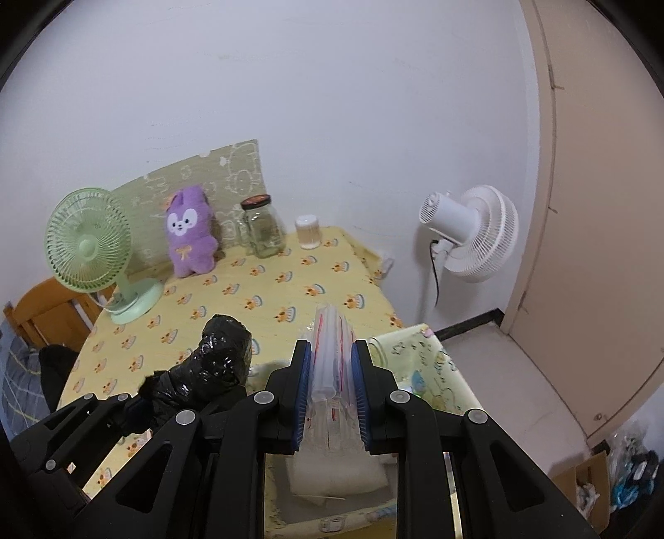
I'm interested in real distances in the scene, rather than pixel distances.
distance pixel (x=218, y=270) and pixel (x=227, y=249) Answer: 10.9 cm.
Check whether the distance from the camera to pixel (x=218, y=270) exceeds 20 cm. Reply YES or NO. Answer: YES.
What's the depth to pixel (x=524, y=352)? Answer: 102.7 cm.
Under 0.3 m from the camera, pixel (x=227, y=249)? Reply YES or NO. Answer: NO.
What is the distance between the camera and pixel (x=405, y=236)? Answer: 80.4 cm.
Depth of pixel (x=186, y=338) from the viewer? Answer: 40.2 cm.
